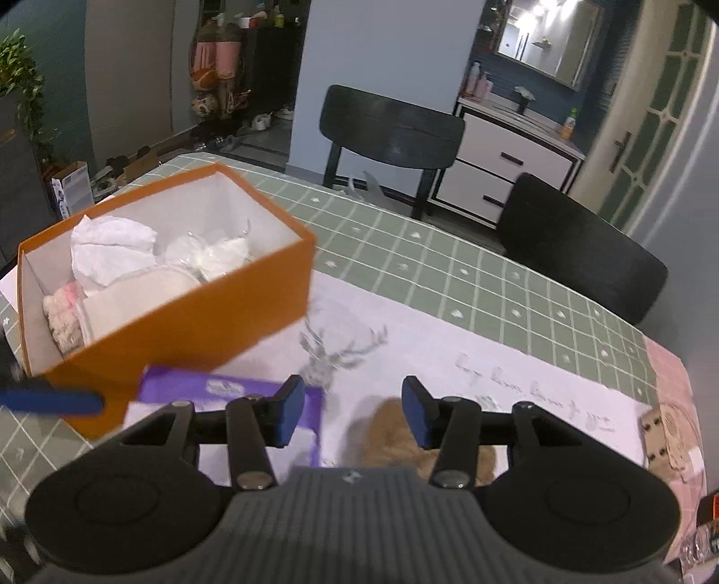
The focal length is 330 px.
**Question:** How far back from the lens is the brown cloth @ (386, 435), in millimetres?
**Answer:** The depth is 237 mm.

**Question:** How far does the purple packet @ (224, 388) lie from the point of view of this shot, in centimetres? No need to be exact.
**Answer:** 23 cm or so.

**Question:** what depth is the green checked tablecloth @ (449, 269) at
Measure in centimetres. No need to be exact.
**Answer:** It's roughly 49 cm from the lens.

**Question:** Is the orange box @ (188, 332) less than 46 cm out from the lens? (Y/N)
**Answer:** Y

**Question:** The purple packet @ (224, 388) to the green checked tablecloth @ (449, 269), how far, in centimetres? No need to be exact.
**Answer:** Estimated: 37 cm.

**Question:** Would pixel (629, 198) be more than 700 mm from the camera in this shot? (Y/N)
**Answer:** Y

